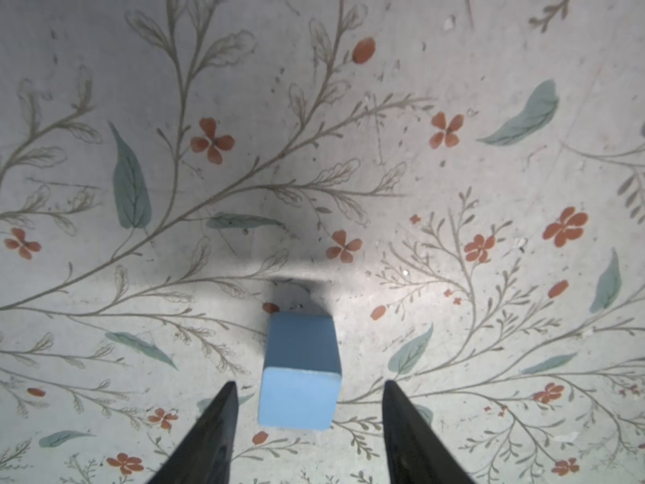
Determine whether the light blue wooden cube at (300, 376) is positioned at a distance of less than 4.1 cm from the camera. No
Check whether the distance from the camera to pixel (67, 112) exceeds 20 cm. No
Any idea how far pixel (67, 112) is from the light blue wooden cube at (300, 376)? 11.7 cm
Find the real distance, not the image one, between pixel (432, 97) and pixel (613, 203). 8.9 cm
Pixel (15, 38): more than 5 cm from the lens or not? Yes
Determine whether pixel (564, 253) is positioned farther from the camera than pixel (11, 180). Yes
Estimate depth: pixel (522, 215). 11.6 cm
